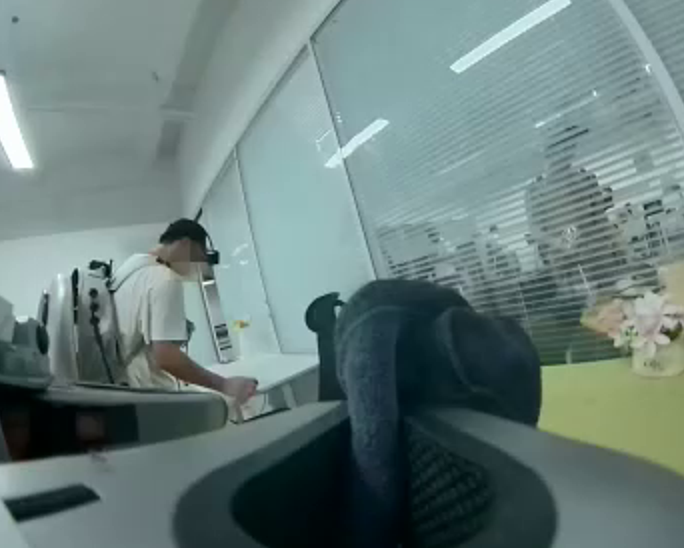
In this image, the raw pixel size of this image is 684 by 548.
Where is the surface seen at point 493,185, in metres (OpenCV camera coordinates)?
(0.424, -0.249, 0.764)

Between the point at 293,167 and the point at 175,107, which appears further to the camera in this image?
the point at 175,107

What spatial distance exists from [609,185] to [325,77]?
1.178 meters

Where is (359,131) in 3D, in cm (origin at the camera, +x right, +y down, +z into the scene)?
(6.0, -56.3, 111.1)

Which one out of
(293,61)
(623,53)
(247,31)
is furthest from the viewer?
(247,31)

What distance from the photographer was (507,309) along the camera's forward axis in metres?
0.815

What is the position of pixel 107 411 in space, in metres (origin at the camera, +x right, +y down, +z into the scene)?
(-0.117, 0.069, 0.126)

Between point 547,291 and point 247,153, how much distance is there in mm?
1875

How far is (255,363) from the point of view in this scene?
1.901 metres

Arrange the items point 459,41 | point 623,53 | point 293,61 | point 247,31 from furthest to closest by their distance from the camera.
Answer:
1. point 247,31
2. point 293,61
3. point 459,41
4. point 623,53

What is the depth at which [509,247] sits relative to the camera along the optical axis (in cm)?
77.1

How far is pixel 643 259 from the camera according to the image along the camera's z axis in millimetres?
504

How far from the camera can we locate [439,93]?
817mm

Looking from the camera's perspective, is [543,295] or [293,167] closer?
[543,295]

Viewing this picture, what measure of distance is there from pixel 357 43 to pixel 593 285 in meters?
1.185

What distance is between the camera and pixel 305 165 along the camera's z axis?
1.416 meters

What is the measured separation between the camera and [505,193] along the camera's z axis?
29.29 inches

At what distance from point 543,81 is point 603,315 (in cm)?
62.1

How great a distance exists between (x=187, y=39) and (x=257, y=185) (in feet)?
4.807

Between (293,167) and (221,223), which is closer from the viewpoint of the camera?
(293,167)

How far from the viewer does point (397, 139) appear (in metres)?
0.981

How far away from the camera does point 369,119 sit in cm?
105.9

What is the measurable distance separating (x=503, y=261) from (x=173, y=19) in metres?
2.669
